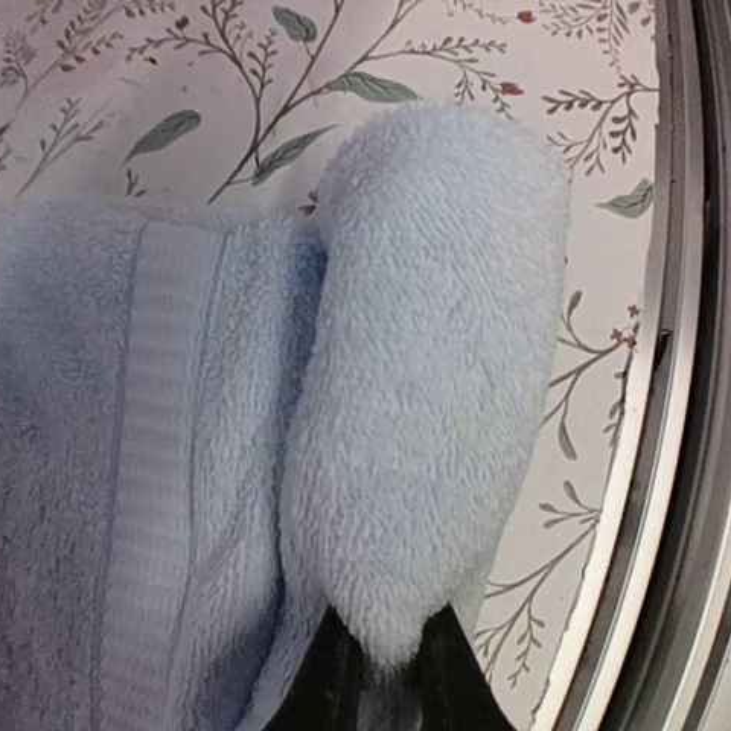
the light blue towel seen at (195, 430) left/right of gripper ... left
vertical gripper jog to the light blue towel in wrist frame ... 26 mm up
